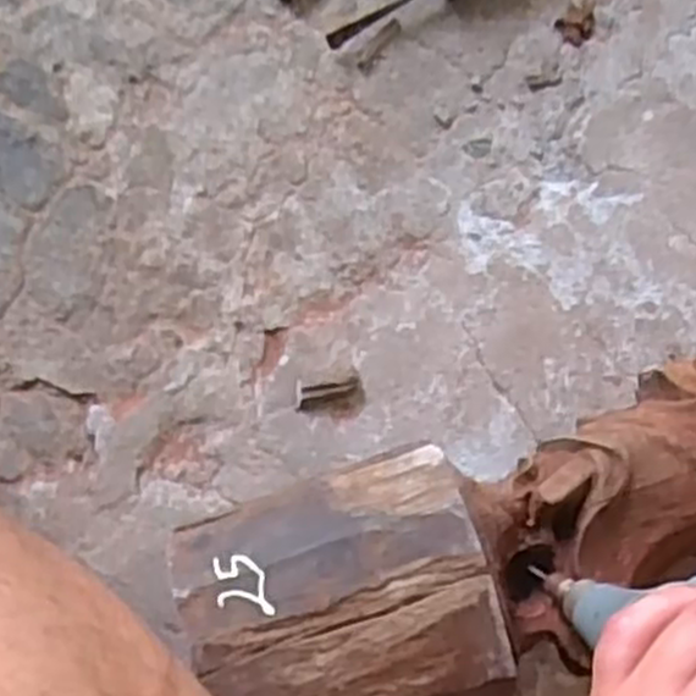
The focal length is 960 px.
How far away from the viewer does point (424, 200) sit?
0.495 meters

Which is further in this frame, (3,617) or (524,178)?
(524,178)

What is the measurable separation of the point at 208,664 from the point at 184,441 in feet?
0.473

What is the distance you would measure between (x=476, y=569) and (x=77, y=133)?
0.293m

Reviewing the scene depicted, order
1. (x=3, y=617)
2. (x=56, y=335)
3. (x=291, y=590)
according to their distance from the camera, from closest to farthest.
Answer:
(x=3, y=617) < (x=291, y=590) < (x=56, y=335)

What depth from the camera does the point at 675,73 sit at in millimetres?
503

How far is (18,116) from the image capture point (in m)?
0.489

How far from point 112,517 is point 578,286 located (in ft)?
0.842

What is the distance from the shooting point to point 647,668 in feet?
0.873

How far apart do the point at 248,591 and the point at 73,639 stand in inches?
3.69

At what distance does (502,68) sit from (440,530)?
265 mm

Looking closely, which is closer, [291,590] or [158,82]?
[291,590]

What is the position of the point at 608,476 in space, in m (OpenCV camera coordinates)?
(0.107, 0.053, 0.384)

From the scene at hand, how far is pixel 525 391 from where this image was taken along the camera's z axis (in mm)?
478

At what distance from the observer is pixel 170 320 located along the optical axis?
481 mm

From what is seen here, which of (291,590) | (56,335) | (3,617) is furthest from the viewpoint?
(56,335)

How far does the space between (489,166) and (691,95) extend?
0.381 feet

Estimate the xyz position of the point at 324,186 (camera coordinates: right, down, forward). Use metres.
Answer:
(-0.012, -0.082, 0.493)

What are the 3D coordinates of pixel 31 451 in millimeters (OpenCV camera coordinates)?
(-151, 50, 472)

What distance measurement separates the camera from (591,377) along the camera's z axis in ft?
1.576

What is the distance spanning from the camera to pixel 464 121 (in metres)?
0.502

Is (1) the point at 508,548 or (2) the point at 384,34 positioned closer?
(1) the point at 508,548

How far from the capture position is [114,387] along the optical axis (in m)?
0.475
